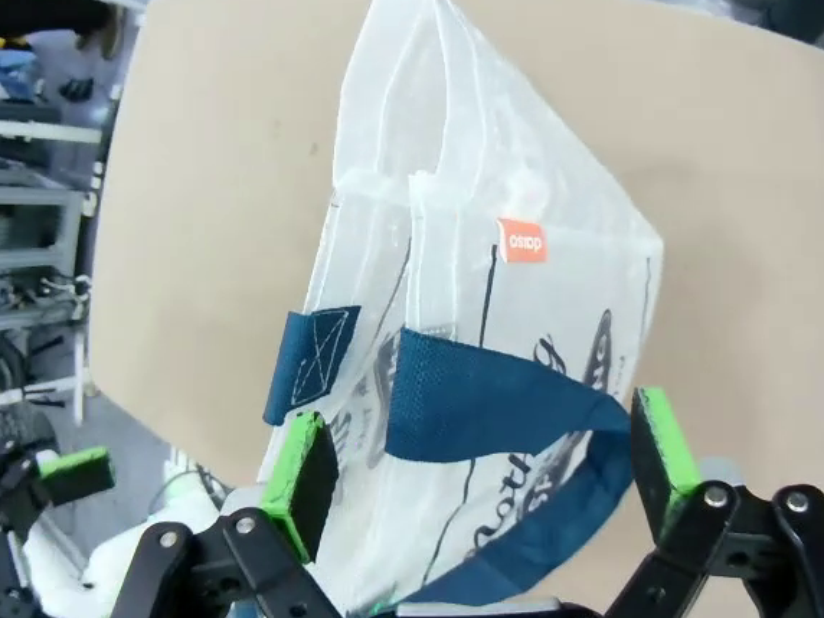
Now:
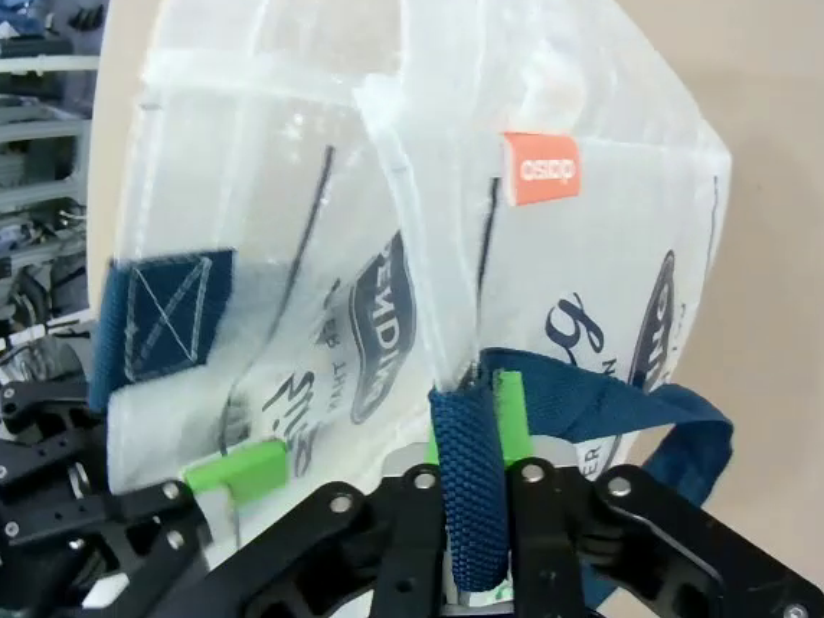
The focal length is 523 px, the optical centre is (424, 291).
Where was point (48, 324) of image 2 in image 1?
[25, 389]
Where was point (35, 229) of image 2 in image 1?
[14, 294]
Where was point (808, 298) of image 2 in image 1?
[736, 351]
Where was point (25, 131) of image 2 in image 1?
[14, 196]
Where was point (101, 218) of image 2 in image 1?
[106, 286]
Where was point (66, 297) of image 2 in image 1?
[41, 365]
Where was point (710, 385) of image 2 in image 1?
hidden
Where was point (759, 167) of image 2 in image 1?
[689, 245]
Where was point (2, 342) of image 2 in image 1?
out of view
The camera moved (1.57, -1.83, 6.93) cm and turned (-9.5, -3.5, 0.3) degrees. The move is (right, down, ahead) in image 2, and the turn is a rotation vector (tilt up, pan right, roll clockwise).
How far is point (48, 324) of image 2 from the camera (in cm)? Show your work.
Same point in image 1: (25, 389)
Lens distortion: too large to triangulate
Depth by eye ≈ 205.6 cm
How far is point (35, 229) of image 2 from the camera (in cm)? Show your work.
Same point in image 1: (14, 294)
Lens distortion: too large to triangulate
Depth by eye ≈ 204.4 cm
